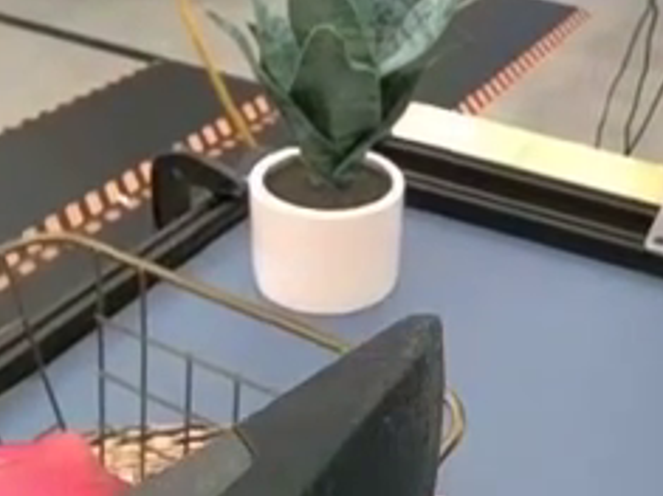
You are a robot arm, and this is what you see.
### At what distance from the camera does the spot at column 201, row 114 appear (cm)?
294.1

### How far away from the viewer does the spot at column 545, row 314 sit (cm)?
57.7

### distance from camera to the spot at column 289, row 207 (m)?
0.564

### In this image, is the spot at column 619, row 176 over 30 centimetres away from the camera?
yes

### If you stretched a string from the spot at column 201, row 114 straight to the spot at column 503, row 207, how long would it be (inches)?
93.1

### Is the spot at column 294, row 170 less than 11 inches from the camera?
no

